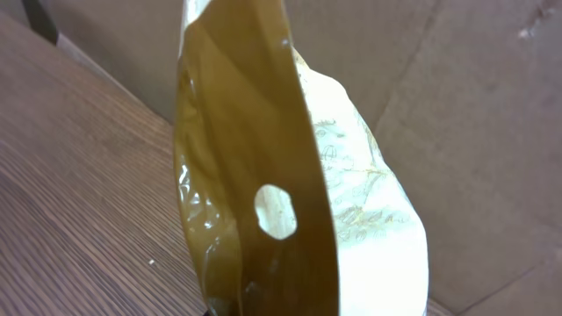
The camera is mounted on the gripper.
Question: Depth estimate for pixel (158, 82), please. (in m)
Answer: 0.381 m

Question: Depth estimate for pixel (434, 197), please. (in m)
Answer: 0.218 m

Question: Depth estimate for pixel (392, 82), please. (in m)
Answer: 0.196 m

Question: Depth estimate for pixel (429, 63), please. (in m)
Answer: 0.176 m

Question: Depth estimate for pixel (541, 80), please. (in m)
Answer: 0.149 m

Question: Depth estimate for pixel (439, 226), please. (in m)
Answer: 0.227 m

